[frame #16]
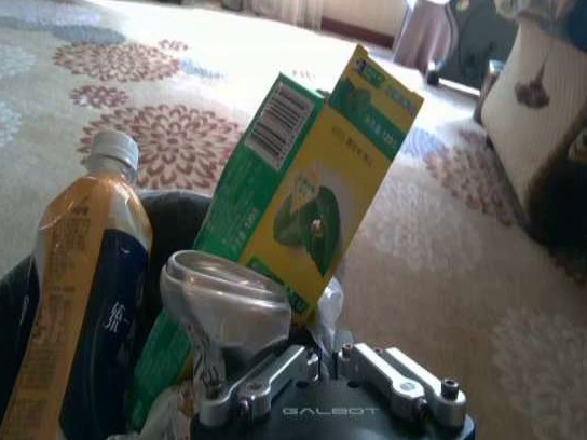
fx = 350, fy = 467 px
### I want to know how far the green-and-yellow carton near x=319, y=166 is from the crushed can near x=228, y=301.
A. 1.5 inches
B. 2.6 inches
B. 2.6 inches

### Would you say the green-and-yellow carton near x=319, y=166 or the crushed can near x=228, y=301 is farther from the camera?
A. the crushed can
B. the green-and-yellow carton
B. the green-and-yellow carton

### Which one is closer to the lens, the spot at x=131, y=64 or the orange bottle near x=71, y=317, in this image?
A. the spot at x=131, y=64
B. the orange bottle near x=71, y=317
B. the orange bottle near x=71, y=317

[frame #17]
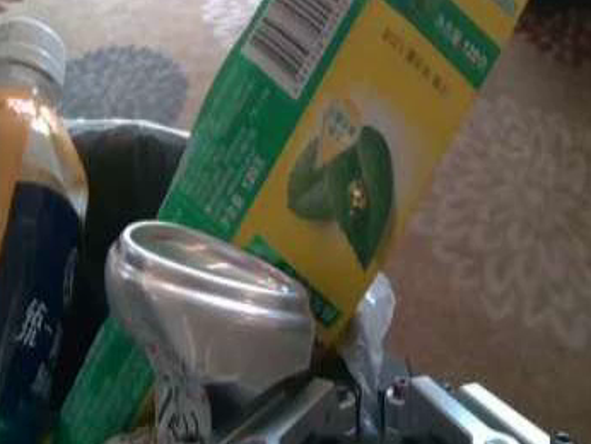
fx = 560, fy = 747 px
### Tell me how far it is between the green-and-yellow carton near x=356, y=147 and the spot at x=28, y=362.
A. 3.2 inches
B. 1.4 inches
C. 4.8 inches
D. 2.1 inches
C. 4.8 inches

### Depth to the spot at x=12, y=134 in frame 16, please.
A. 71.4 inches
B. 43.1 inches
B. 43.1 inches

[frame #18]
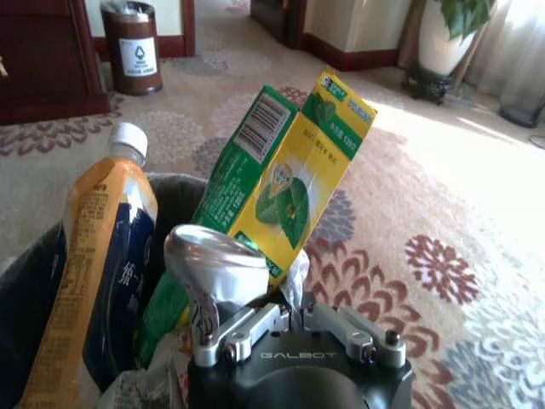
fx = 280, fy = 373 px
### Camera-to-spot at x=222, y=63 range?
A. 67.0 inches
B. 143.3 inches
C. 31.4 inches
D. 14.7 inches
A. 67.0 inches

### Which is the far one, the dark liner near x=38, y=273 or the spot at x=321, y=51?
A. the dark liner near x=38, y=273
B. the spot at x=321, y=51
B. the spot at x=321, y=51

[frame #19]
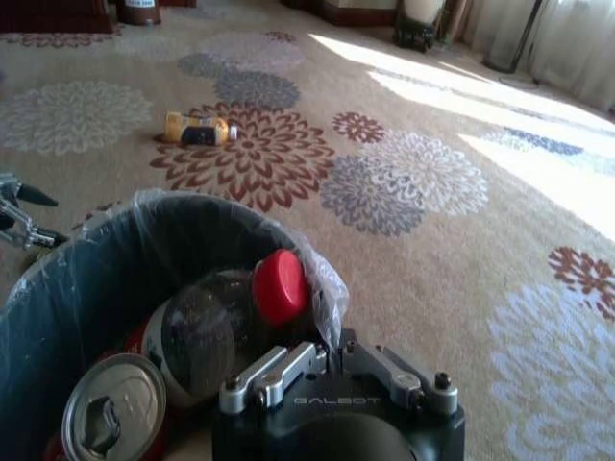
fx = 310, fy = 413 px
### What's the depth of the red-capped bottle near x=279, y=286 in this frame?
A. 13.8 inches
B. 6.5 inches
B. 6.5 inches

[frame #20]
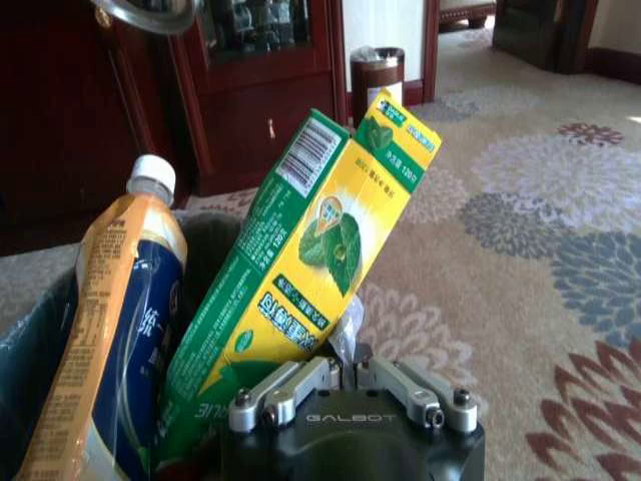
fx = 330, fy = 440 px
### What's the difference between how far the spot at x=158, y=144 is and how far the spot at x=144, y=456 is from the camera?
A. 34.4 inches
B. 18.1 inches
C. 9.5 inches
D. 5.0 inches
A. 34.4 inches

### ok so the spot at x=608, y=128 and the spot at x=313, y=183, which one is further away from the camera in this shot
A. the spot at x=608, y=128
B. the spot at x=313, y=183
A. the spot at x=608, y=128

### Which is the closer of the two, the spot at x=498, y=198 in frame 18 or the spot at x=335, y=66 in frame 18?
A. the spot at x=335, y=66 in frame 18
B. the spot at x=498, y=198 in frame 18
B. the spot at x=498, y=198 in frame 18

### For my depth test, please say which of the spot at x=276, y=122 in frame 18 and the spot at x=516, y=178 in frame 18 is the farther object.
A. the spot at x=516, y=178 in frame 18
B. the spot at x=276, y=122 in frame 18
A. the spot at x=516, y=178 in frame 18

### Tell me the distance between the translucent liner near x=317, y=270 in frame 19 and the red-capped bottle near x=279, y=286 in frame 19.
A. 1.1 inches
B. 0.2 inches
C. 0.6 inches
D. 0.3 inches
A. 1.1 inches

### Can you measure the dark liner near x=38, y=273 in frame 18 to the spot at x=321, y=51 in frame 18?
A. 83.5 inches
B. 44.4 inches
A. 83.5 inches

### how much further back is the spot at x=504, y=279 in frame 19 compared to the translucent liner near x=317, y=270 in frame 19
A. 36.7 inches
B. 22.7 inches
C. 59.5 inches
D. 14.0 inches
B. 22.7 inches

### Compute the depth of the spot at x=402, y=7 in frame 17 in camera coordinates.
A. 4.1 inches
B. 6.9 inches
B. 6.9 inches

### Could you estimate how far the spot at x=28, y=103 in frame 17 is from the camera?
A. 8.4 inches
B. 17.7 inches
A. 8.4 inches

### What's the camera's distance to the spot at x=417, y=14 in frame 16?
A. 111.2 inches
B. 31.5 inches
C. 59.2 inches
A. 111.2 inches

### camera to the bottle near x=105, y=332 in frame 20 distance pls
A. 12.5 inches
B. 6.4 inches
B. 6.4 inches

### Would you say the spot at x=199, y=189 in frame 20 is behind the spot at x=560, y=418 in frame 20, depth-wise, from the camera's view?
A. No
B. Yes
B. Yes

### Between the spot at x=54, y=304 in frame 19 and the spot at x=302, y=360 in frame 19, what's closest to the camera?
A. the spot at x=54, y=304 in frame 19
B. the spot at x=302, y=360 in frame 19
B. the spot at x=302, y=360 in frame 19

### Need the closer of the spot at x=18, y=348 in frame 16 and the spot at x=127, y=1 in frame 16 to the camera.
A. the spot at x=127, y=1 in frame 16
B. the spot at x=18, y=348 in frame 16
B. the spot at x=18, y=348 in frame 16

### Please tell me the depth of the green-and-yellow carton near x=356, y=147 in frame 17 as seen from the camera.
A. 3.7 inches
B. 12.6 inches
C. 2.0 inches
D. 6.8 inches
D. 6.8 inches

